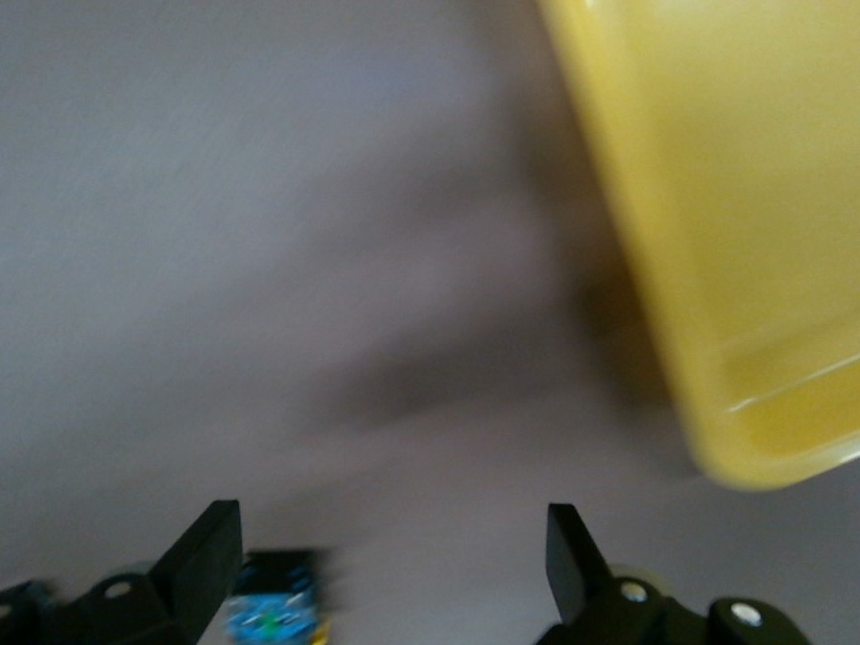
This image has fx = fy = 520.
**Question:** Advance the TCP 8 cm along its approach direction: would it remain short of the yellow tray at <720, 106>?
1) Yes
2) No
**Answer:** 2

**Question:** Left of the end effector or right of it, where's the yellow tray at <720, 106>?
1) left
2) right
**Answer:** 2

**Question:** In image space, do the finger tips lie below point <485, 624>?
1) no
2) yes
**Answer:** 1

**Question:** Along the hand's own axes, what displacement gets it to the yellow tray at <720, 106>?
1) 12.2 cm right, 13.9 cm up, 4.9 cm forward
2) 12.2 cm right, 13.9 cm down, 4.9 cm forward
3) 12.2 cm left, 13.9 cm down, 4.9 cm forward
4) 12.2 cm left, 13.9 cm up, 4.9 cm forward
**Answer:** 1

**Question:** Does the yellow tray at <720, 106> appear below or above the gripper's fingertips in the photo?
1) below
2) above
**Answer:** 2

